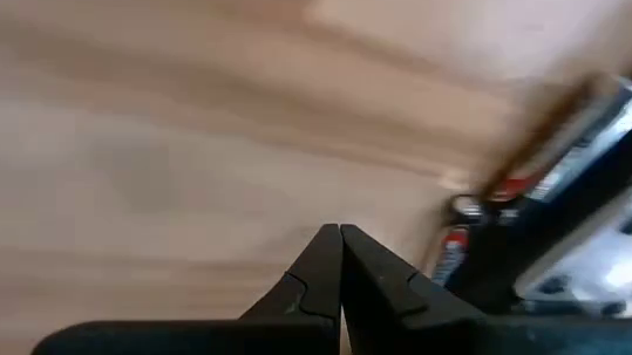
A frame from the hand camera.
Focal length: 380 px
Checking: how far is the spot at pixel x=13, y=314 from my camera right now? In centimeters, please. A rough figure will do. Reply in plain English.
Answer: The camera is separated from the spot at pixel x=13, y=314 by 12 centimeters.
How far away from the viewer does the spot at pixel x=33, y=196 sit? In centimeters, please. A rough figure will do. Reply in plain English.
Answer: From where the picture was taken, the spot at pixel x=33, y=196 is about 9 centimeters away.
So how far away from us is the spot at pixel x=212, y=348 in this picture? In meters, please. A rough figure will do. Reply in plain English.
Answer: Seen from the camera, the spot at pixel x=212, y=348 lies at a depth of 0.03 meters.
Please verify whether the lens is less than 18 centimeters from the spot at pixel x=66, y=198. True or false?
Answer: True
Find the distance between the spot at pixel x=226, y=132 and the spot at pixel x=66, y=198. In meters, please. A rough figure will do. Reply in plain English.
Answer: From the spot at pixel x=226, y=132 to the spot at pixel x=66, y=198 it is 0.05 meters.
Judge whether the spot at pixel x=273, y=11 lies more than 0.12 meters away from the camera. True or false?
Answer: False
